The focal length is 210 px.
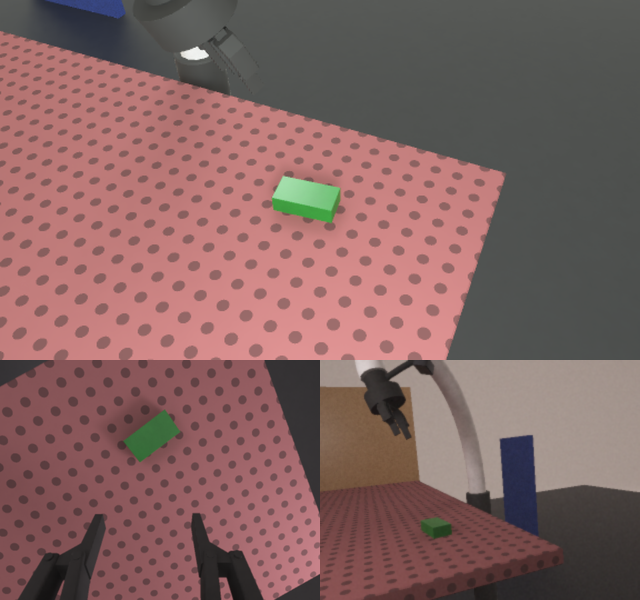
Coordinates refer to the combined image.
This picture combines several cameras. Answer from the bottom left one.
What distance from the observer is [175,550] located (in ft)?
1.312

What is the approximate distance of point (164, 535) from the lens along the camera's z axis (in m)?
0.391

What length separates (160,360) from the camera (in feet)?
1.077

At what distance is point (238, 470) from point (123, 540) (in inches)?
9.85

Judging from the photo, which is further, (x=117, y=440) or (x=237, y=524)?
(x=237, y=524)

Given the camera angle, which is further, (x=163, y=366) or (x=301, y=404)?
(x=301, y=404)

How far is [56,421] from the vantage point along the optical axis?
1.092 ft

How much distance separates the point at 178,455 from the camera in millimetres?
362

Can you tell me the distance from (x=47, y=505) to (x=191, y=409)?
11.65 inches

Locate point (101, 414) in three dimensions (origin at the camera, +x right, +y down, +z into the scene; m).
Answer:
(-0.095, -0.106, 0.337)

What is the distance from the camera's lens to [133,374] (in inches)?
12.95

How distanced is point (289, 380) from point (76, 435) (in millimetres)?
1376

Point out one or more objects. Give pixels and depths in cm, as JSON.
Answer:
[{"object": "block", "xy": [152, 436], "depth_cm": 32.7}]

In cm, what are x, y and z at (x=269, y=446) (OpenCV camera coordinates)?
(20.1, -6.2, 37.5)

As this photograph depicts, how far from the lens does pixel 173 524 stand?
38.9 centimetres

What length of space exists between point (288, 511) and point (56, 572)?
0.431 meters

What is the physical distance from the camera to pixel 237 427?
1.187 ft

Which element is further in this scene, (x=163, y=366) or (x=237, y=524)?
(x=237, y=524)
